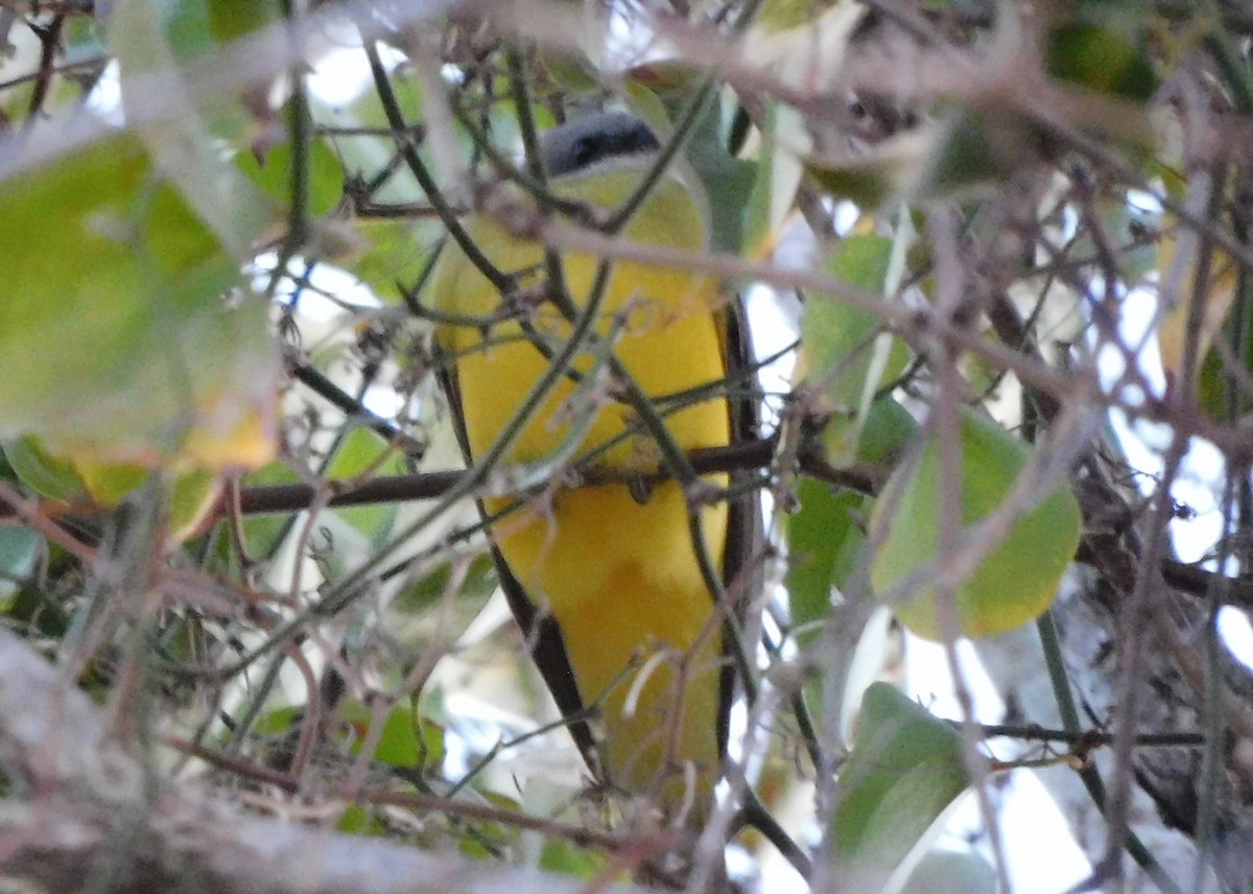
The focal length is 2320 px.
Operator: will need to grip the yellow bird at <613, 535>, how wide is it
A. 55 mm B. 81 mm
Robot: B
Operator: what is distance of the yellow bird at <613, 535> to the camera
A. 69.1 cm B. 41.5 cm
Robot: A
